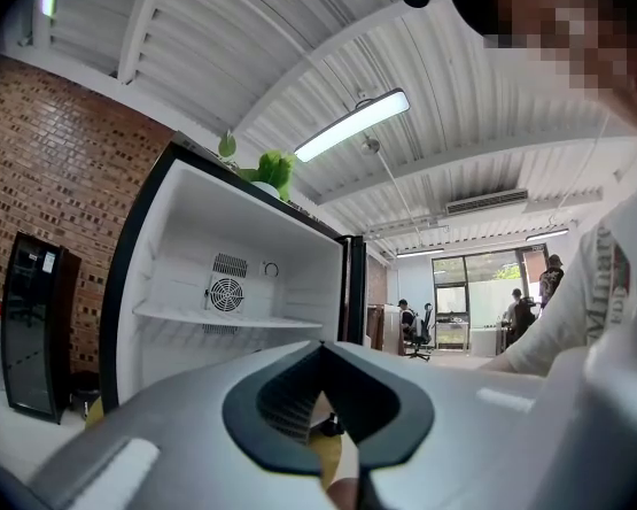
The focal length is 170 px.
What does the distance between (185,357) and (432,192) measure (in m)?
3.33

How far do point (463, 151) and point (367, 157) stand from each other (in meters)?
1.22

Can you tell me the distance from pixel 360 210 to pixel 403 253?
1.96 m

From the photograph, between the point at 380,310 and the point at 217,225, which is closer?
the point at 217,225

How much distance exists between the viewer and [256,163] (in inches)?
81.88

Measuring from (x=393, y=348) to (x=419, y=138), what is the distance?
246.2cm

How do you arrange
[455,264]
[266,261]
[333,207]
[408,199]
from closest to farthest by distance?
[266,261]
[408,199]
[333,207]
[455,264]

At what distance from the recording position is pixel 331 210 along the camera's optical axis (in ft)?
10.53

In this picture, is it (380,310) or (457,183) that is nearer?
(380,310)

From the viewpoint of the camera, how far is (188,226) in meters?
0.34

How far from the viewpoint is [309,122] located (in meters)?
1.67

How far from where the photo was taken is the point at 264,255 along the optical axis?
48.8 centimetres

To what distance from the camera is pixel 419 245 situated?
4242 millimetres

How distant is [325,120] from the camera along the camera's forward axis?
5.350 ft

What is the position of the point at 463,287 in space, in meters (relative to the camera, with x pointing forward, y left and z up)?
(3.541, -3.584, -0.803)

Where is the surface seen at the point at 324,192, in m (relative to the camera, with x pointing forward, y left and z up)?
(2.887, -0.098, 1.075)

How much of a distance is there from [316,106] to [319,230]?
184.6 cm

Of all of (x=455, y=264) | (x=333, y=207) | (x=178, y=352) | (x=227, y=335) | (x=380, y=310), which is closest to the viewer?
(x=178, y=352)

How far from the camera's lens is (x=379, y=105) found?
41.85 inches

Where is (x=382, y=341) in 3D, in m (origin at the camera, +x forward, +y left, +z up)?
(1.496, -0.611, -0.826)

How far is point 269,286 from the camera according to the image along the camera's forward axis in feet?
1.61

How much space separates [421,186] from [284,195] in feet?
8.99

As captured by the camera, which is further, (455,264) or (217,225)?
(455,264)
